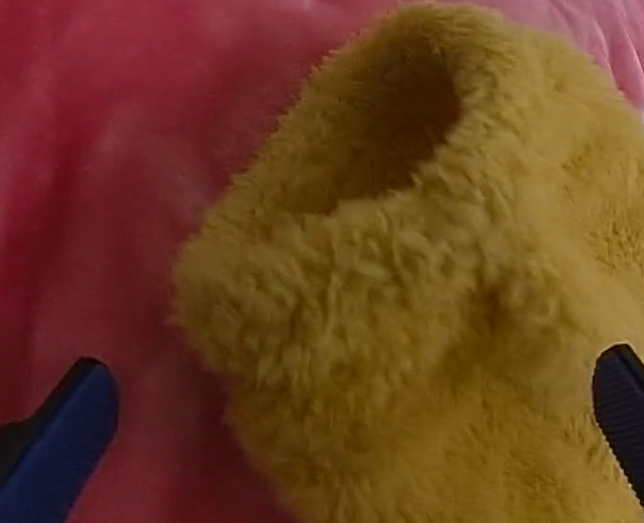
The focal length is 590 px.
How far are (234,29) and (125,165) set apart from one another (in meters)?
0.063

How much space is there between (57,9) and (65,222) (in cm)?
6.7

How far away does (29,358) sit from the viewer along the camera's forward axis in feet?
0.432

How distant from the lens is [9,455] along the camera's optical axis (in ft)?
0.259

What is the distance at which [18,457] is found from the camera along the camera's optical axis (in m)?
0.079

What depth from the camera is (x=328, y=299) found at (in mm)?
116

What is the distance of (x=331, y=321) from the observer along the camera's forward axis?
0.379ft

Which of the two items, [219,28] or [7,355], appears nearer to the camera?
[7,355]

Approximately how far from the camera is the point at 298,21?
0.641ft

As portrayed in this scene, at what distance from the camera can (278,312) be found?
0.380 feet

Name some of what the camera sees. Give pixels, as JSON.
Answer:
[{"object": "sleeve", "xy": [444, 322]}]

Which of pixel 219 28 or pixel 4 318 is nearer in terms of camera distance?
pixel 4 318

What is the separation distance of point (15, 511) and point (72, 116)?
111 mm

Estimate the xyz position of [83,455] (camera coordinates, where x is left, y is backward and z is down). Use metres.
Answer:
(0.044, -0.097, 0.036)

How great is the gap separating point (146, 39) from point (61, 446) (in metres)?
0.124

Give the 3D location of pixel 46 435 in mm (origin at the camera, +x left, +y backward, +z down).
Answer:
(45, -86, 29)

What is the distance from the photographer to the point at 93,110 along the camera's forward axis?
0.501 feet
